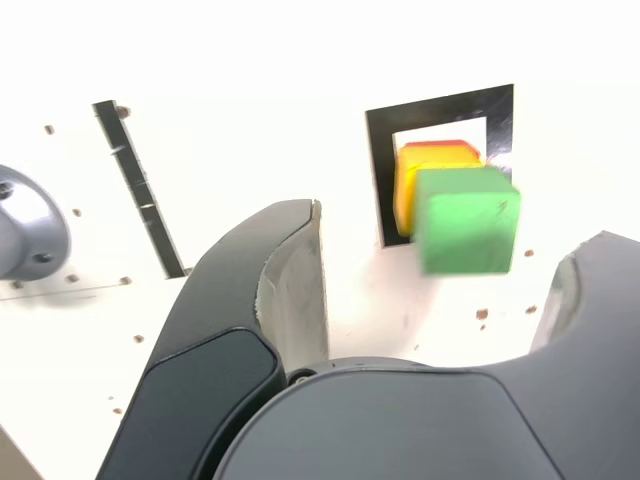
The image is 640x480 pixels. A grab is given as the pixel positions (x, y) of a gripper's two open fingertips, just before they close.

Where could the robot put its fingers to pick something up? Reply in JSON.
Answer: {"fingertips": [[370, 213], [540, 219]]}

